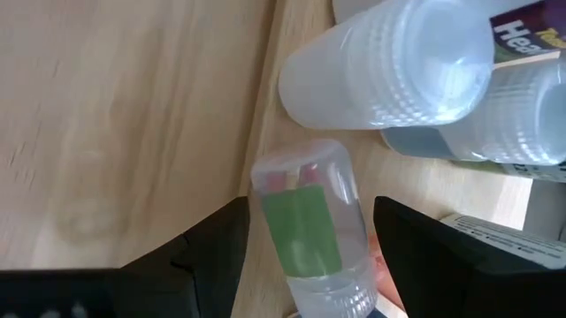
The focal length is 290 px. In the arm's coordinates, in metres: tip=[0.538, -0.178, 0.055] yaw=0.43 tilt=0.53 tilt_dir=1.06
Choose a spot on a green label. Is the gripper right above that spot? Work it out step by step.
Green label: at (305, 222)
Where the gripper would land: (317, 207)
Gap right in the image ≈ -0.012 m
Gap up in the image ≈ -0.001 m
Image right, in the arm's axes = (cos(yaw), sin(yaw)) = (cos(0.43), sin(0.43)) = (0.909, 0.417)
Image up, in the arm's axes = (-sin(yaw), cos(yaw)) = (-0.417, 0.909)
Move = gap right * image right + gap up * image up = -0.012 * (0.909, 0.417) + (-0.001) * (-0.417, 0.909) = (-0.010, -0.006) m
New position = tip + move = (0.538, -0.178) + (-0.010, -0.006) = (0.528, -0.184) m
Distance to move = sqrt((-0.010)^2 + (-0.006)^2) = 0.012 m
Lined up (within 0.02 m)? 0.012 < 0.02, so yes
